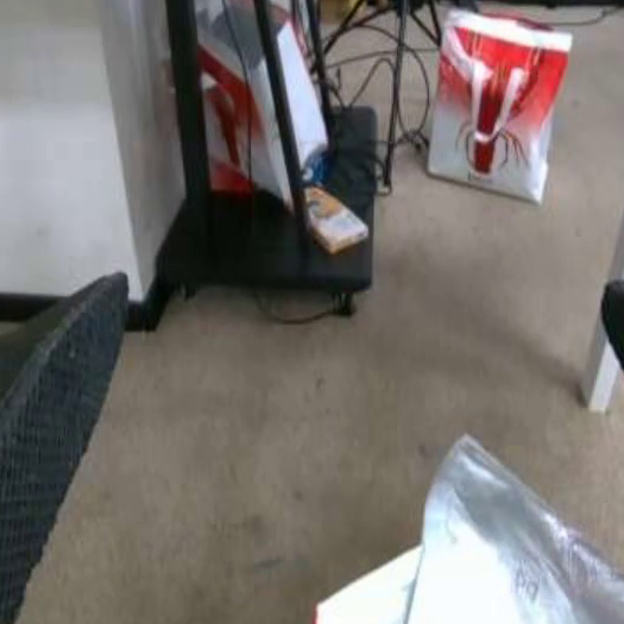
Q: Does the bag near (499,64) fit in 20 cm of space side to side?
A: no
